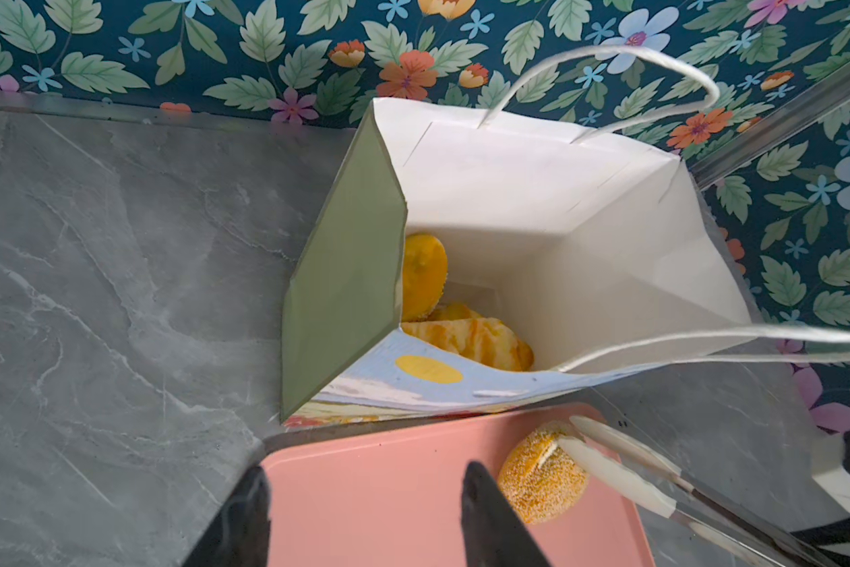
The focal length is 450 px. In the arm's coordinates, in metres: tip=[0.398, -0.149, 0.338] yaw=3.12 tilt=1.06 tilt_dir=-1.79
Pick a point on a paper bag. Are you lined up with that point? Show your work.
Paper bag: pixel (552, 186)
Spot straight below the gripper: (231, 525)
Gap right in the image ~ 0.171 m
Gap up in the image ~ 0.183 m
Image right, in the arm's axes = (cos(yaw), sin(yaw)) = (cos(3.12), sin(3.12)) = (-1.000, 0.022)
Image up, in the arm's axes = (-sin(yaw), cos(yaw)) = (-0.022, -1.000)
Move = gap right * image right + gap up * image up = 0.171 * (-1.000, 0.022) + 0.183 * (-0.022, -1.000) = (-0.175, -0.179) m
Target = tip + move = (0.398, -0.149) + (-0.175, -0.179) = (0.223, -0.328) m
Distance to move = sqrt((-0.175)**2 + (-0.179)**2) = 0.250 m
Lined up (within 0.02 m)? 0.250 >= 0.02, so no
